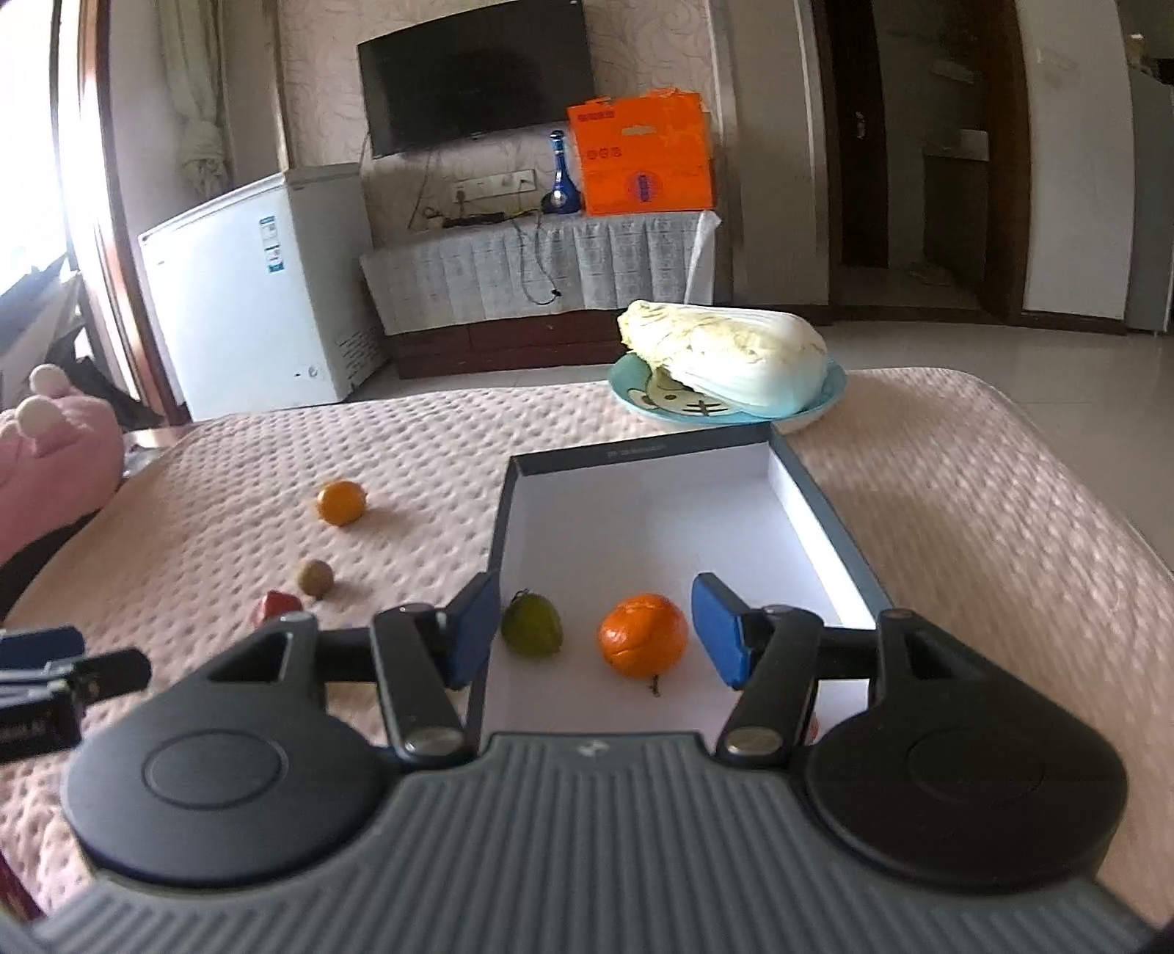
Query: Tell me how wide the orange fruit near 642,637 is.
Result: 3.8 cm.
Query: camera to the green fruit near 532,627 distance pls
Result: 24.6 cm.
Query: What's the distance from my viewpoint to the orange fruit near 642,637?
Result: 21.9 cm.
